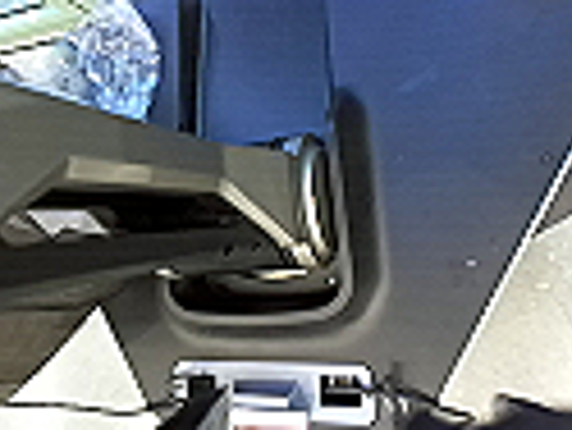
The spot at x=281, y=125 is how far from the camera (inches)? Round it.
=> 18
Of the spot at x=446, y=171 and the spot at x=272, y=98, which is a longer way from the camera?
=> spot at x=272, y=98
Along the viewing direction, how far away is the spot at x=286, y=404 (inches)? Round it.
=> 15
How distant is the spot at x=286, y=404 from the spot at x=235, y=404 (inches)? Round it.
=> 2
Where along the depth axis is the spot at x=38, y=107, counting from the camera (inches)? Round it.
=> 7
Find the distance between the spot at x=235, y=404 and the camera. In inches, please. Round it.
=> 16
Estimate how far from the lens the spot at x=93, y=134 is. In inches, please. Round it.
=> 7
